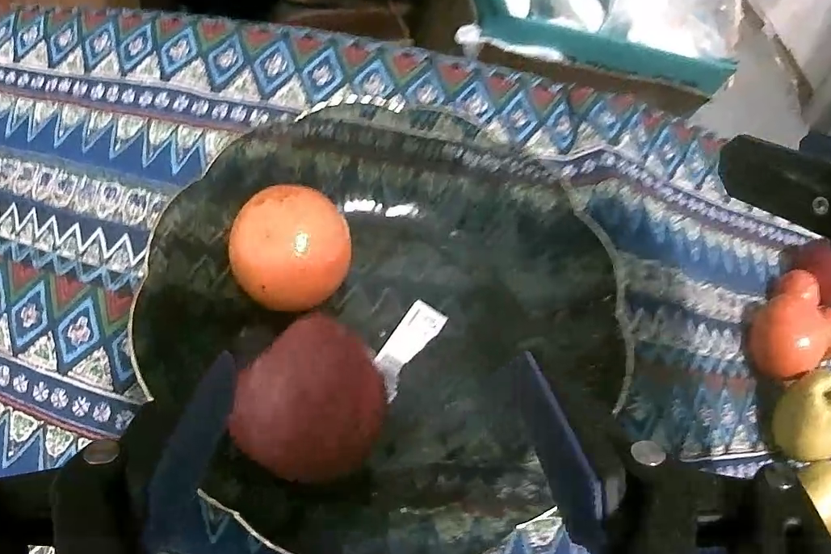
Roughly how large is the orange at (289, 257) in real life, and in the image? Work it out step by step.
Real size ≈ 6.3 cm
Edges: (289, 185), (289, 311)
Size in pixels = 311 - 185 = 126 px
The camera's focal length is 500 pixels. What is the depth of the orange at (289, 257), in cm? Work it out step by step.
Distance from the camera = focal length × real size / size in pixels = 500 × 6.3 / 126 = 25.0 cm
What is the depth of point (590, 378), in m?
0.223
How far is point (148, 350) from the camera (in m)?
0.211
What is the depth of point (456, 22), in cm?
53.3
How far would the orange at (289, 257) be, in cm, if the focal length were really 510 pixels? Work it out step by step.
Distance from the camera = focal length × real size / size in pixels = 510 × 6.3 / 126 = 25.5 cm
